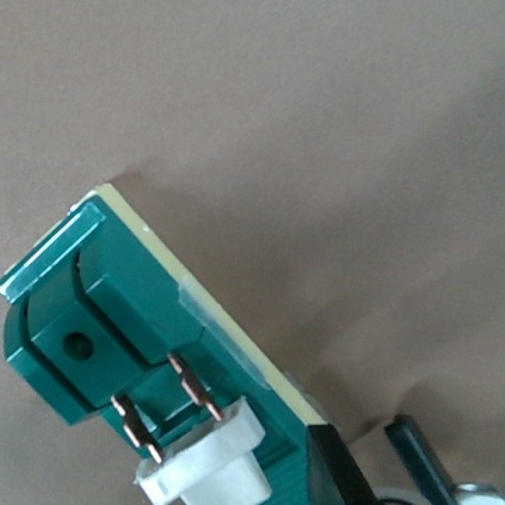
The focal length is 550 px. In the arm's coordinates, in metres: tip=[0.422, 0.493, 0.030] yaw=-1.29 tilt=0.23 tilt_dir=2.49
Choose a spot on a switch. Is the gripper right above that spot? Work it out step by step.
Switch: at (153, 378)
Going straight down, the gripper lands at: (148, 435)
Error right in the image: about 0.003 m
Error up in the image: about 0.020 m
Image right, in the arm's axes = (cos(yaw), sin(yaw)) = (cos(-1.29), sin(-1.29)) = (0.277, -0.961)
Image up, in the arm's axes = (-sin(yaw), cos(yaw)) = (0.961, 0.277)
Move = error right * image right + error up * image up = 0.003 * (0.277, -0.961) + 0.020 * (0.961, 0.277) = (0.020, 0.003) m
New position = tip + move = (0.422, 0.493) + (0.020, 0.003) = (0.442, 0.496) m
Length of the move = sqrt(0.020^2 + 0.003^2) = 0.02022 m
Lined up (within 0.02 m)? 0.02022 >= 0.02, so no
